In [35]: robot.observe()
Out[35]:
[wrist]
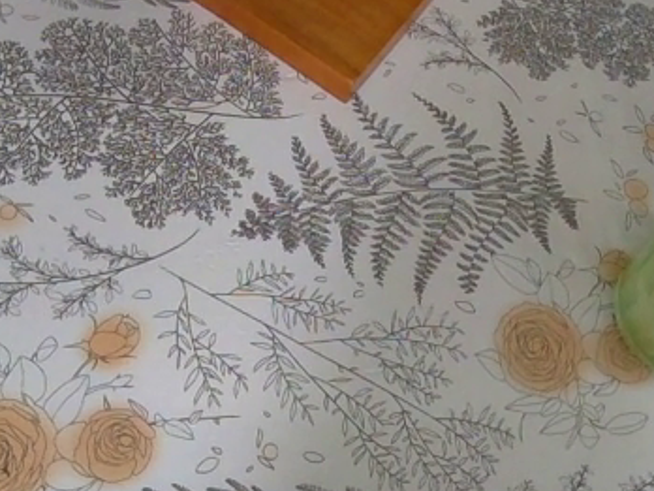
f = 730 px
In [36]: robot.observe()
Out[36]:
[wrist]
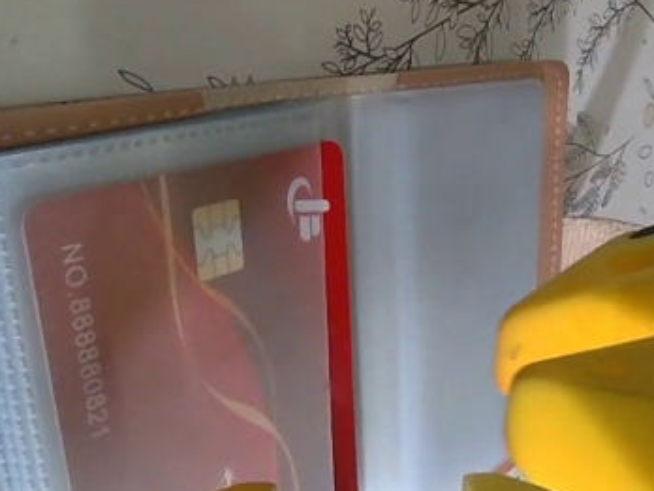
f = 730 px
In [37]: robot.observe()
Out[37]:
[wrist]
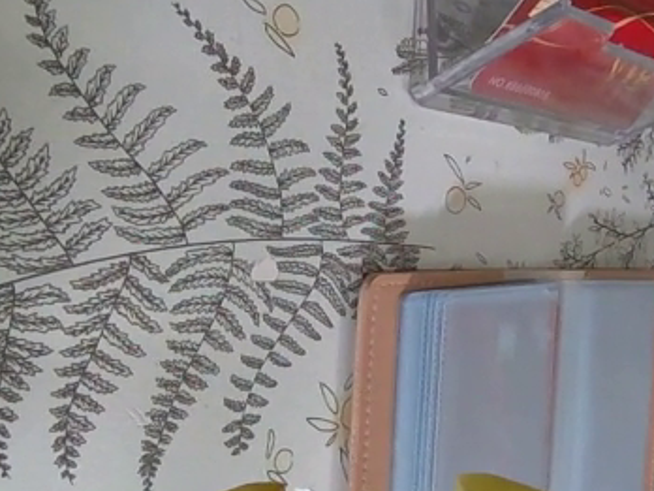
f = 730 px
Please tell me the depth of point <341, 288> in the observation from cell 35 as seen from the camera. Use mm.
307 mm

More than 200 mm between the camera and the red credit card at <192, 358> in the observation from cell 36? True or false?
false

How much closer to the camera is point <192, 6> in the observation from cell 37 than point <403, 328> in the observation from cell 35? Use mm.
150 mm

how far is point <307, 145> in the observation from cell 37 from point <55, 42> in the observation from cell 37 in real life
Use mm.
61 mm

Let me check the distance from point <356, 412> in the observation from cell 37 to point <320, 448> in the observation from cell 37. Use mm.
13 mm

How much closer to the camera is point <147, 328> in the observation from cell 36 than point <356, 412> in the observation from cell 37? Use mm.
84 mm

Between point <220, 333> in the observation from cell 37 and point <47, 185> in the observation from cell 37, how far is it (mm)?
50 mm

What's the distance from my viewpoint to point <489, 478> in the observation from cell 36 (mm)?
88 mm

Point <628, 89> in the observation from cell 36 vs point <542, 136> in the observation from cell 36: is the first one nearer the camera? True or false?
false

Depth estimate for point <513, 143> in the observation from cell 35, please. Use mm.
347 mm

